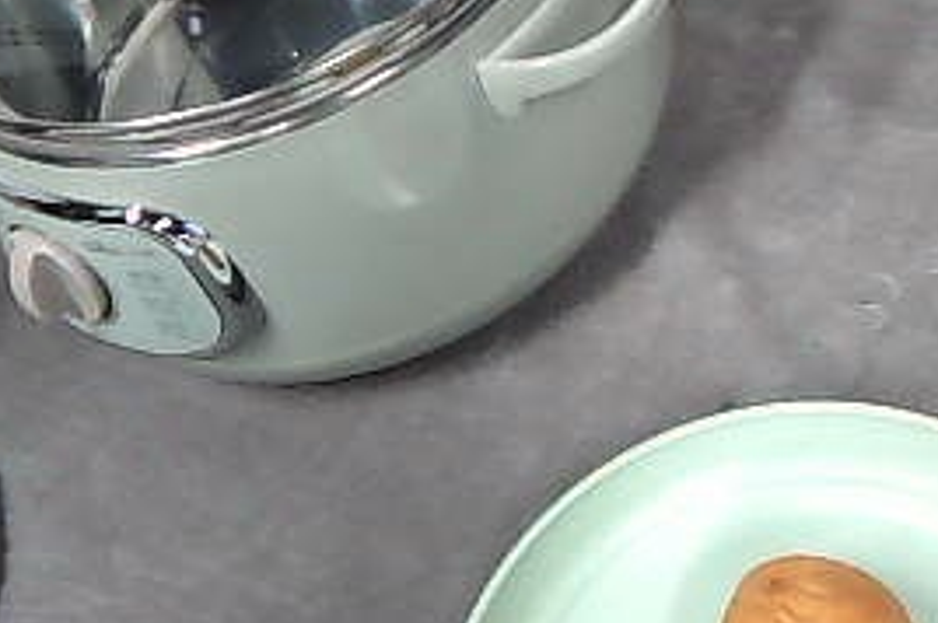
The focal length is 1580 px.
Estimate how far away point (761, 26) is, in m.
0.601
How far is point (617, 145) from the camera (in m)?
0.506
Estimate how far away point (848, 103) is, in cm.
56.4
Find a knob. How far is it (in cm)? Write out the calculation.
Location: (61, 292)
Edges: (7, 261), (110, 313)
Apparent size = √((110 - 7)² + (313 - 261)²) = 115 px
True size ≈ 3.5 cm
Depth = focal length × true size / apparent size = 1580 × 3.5 / 115 = 48.1 cm
